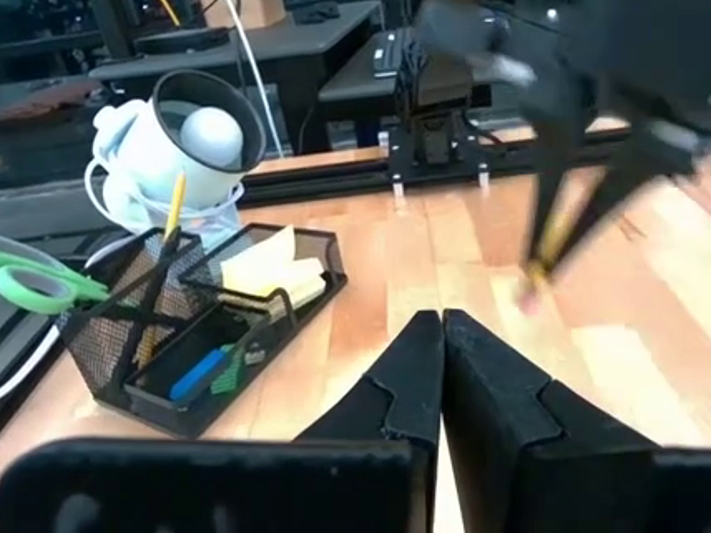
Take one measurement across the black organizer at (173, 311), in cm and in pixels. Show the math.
Actual span ≈ 14.2 cm
Edges: (135, 241), (265, 365)
Apparent span = sqrt((265 - 135)^2 + (365 - 241)^2) = 180 px
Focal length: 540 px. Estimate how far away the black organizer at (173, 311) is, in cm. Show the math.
Depth = focal length * actual span / apparent span = 540 * 14.2 / 180 = 42.6 cm
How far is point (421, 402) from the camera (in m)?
0.066
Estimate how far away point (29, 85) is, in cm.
213.0
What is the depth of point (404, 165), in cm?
68.8
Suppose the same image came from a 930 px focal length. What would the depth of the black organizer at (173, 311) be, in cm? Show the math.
Depth = focal length * actual span / apparent span = 930 * 14.2 / 180 = 73.4 cm
